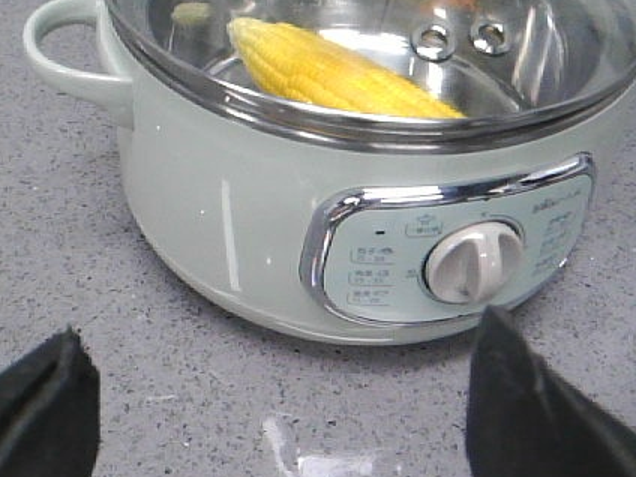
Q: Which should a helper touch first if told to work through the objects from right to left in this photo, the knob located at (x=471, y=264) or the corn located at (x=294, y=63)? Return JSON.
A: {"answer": "the knob"}
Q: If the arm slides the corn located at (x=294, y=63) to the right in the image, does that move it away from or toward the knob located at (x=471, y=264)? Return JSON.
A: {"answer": "toward"}
